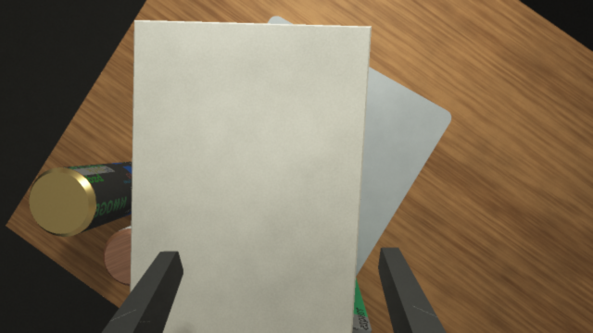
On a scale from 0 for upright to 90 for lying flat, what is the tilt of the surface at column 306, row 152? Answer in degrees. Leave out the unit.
90
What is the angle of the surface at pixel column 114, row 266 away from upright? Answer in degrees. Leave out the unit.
90
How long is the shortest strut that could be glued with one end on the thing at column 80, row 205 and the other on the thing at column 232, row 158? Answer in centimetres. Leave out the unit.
11
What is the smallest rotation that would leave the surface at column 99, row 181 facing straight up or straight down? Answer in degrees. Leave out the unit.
90
